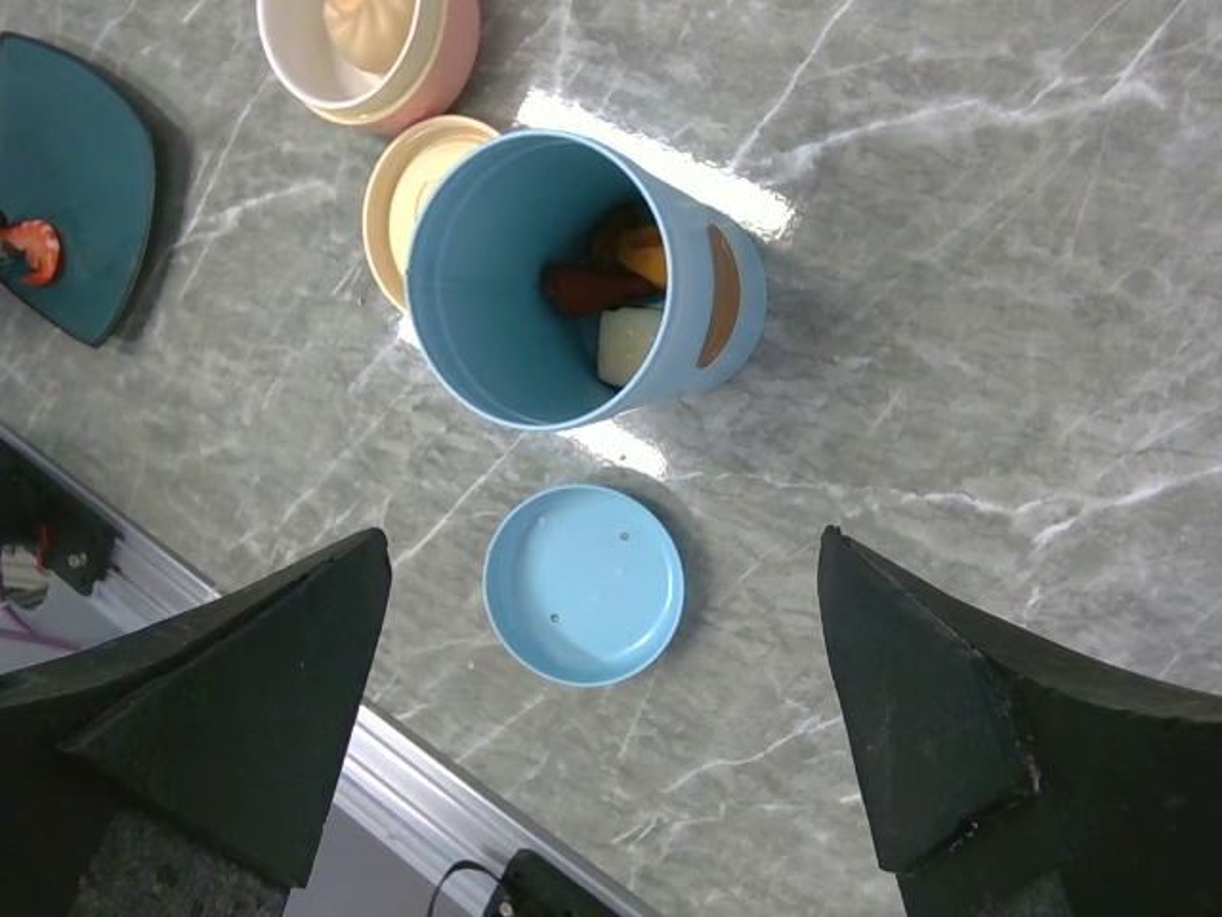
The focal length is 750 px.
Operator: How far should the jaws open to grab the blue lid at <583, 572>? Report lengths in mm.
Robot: 111
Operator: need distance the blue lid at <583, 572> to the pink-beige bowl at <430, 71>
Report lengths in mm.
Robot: 283
